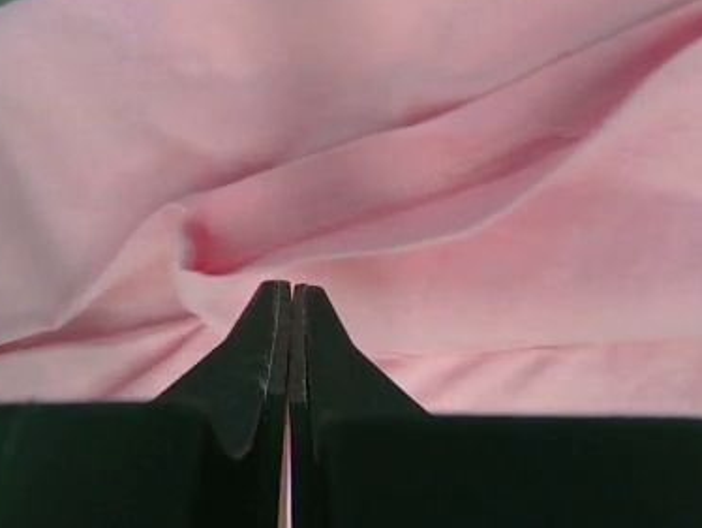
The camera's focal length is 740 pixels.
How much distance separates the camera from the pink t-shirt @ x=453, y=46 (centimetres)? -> 20.6 cm or so.
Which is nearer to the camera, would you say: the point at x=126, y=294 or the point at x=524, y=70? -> The point at x=524, y=70 is nearer the lens.
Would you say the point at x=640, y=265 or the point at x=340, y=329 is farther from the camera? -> The point at x=640, y=265 is the more distant one.
